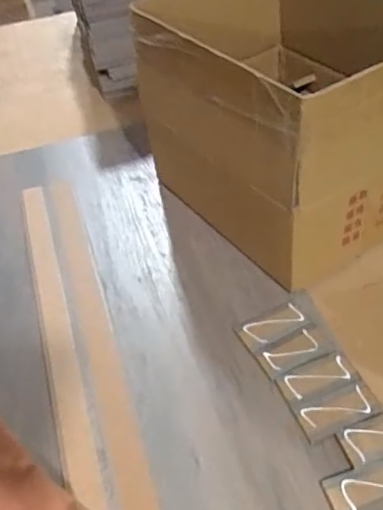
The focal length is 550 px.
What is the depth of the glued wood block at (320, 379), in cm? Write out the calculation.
Opposite edges: (282, 393), (349, 363)
Real size ≈ 7.5 cm
Apparent size = √((349 - 282)² + (393 - 363)²) = 73 px
Distance = focal length × real size / apparent size = 550 × 7.5 / 73 = 56.5 cm
